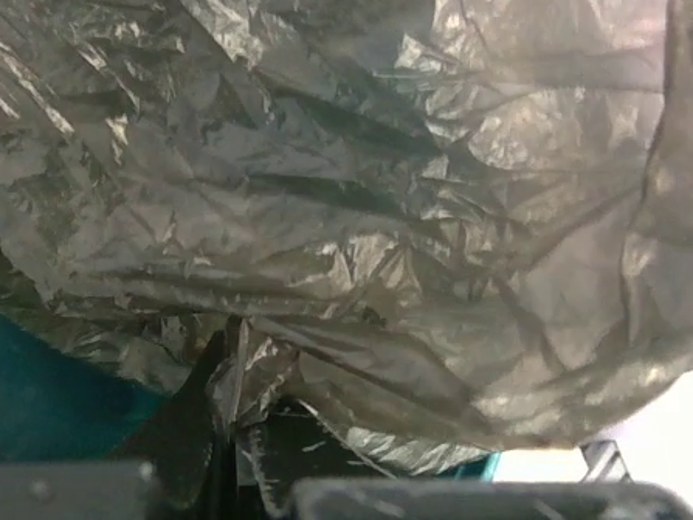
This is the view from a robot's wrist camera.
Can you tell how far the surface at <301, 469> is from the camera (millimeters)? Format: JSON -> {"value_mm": 80}
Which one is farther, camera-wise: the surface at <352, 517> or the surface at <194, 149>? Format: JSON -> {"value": "surface at <194, 149>"}
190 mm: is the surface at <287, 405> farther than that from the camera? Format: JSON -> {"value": false}
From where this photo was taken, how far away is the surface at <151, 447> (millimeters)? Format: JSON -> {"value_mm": 83}
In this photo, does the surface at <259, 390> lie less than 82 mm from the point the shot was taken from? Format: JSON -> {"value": false}
